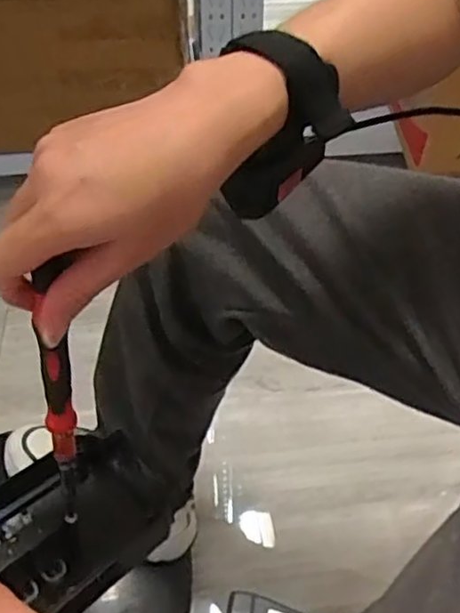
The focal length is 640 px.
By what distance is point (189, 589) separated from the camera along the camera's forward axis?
843 millimetres

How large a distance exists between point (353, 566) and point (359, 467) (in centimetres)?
13.4

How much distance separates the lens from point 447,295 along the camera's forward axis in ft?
1.52

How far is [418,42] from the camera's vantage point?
14.08 inches

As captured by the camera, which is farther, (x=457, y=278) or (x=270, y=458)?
(x=270, y=458)

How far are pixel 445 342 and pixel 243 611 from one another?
0.22 m

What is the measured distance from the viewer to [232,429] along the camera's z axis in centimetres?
97.7

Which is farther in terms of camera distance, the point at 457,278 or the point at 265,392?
the point at 265,392

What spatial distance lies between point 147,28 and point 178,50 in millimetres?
72

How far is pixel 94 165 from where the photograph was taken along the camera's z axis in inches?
10.79

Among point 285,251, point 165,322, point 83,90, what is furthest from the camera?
point 83,90

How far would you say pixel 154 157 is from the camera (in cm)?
27.9

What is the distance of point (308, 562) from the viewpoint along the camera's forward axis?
87.3 centimetres

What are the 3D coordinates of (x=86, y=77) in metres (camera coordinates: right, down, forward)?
(-0.244, -0.389, 1.055)

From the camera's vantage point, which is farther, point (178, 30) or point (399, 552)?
point (178, 30)

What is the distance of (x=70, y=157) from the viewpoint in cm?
27.4

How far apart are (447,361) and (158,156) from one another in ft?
0.87

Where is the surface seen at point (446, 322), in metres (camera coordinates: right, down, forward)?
(0.151, 0.010, 0.455)

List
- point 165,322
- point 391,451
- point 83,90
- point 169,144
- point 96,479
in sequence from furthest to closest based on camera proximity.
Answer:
point 83,90
point 391,451
point 165,322
point 96,479
point 169,144

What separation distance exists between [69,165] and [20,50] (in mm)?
858

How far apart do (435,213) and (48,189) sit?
1.075 feet

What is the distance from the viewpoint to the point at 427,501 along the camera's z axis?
91.8cm

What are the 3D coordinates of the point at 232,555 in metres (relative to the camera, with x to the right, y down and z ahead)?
(0.003, 0.314, 0.870)
